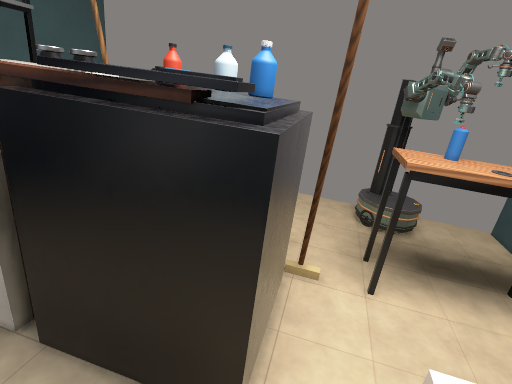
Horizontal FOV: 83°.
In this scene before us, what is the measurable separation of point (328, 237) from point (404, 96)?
1.348m

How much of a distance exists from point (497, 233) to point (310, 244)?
195.6 centimetres

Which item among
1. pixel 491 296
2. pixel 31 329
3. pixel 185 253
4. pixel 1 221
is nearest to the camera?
pixel 185 253

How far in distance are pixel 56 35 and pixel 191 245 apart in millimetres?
3067

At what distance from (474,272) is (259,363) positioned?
186.4 cm

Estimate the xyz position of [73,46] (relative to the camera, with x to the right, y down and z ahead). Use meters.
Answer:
(-1.867, -1.488, 2.955)

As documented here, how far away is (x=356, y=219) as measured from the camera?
2.813 meters

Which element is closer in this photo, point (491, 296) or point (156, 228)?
point (156, 228)

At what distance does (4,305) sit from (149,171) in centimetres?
101.0

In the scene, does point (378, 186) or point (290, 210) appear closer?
point (290, 210)

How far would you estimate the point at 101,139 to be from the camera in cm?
80.4

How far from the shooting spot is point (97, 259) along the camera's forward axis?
0.959 metres

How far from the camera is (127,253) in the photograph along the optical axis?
0.913 m

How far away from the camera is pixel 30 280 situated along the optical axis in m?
1.094

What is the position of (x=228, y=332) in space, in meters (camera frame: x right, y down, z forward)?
(-0.086, 0.439, 0.902)

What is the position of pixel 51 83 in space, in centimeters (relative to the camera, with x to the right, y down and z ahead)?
(-62.7, -33.3, 88.6)

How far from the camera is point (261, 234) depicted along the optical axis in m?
0.761

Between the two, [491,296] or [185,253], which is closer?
[185,253]

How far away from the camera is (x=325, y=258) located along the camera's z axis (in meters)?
2.091

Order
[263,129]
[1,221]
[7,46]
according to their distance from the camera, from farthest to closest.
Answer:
[7,46]
[1,221]
[263,129]

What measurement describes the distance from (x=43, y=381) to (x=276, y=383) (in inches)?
34.63

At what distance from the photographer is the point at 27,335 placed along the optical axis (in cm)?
123.6

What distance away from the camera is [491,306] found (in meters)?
1.806
